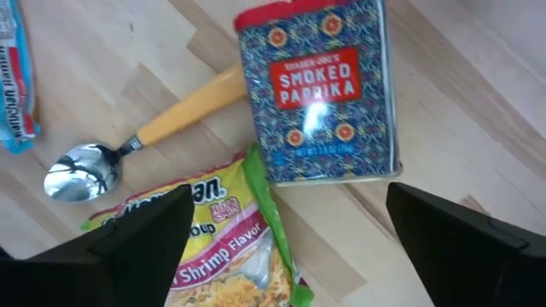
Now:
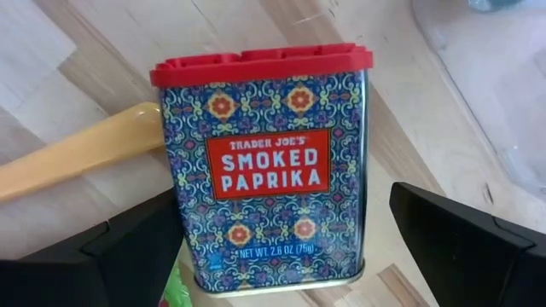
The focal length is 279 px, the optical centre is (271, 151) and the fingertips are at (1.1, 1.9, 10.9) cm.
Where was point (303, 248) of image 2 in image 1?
[344, 148]
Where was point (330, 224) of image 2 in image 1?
[365, 127]
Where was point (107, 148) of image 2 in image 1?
[217, 97]
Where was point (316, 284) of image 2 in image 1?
[356, 179]
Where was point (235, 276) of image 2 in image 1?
[293, 170]
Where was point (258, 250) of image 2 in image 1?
[310, 149]
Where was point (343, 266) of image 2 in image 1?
[378, 164]
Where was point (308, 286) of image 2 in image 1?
[349, 181]
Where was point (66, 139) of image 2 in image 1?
[191, 95]
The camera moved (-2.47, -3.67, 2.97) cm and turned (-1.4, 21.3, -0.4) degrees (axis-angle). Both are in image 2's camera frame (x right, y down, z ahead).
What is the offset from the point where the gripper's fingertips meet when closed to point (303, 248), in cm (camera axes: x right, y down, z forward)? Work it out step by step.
Match in image 1: (344, 148)
Lens distortion: small
With the camera's turn undone = (344, 148) rotated by (1.4, -21.3, 0.4) degrees = (239, 141)
Shift in y = 141 - 248 = -107 px
Pixels from centre = 141 - 151 = -10 px
Depth = (focal length * move down - pixels from centre * move ahead) / shift = (279 * (-3.67) - (-10) * 2.97) / (-107) = (-1023.93 - (-29.7)) / (-107) = -994.23 / (-107) = 9.3 cm
Right of the camera = (x - centre x) * depth / focal length = (303 - 271) * 9.3 / 279 = 1.1 cm
Down from the camera = (y - centre y) * depth / focal length = (248 - 151) * 9.3 / 279 = 3.2 cm
From the fingertips = (right, down, depth) - fingertips = (1.1, 3.2, 9.3) - (1.1, 1.9, 10.9) = (0.0, 1.3, -1.6) cm
Between the fingers? yes
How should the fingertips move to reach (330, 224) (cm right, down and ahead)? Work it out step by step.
Match in image 1: (365, 127)
Lens distortion: small
With the camera's turn undone = (365, 127) rotated by (1.4, -21.3, 0.4) degrees = (258, 122)
Shift in y = 122 - 224 = -102 px
Pixels from centre = 122 - 151 = -29 px
Depth = (focal length * move down - pixels from centre * move ahead) / shift = (279 * (-3.67) - (-29) * 2.97) / (-102) = (-1023.93 - (-86.13)) / (-102) = -937.8 / (-102) = 9.2 cm
Right of the camera = (x - centre x) * depth / focal length = (330 - 271) * 9.2 / 279 = 1.9 cm
Down from the camera = (y - centre y) * depth / focal length = (224 - 151) * 9.2 / 279 = 2.4 cm
From the fingertips = (right, down, depth) - fingertips = (1.9, 2.4, 9.2) - (1.1, 1.9, 10.9) = (0.8, 0.5, -1.7) cm
Between the fingers? yes
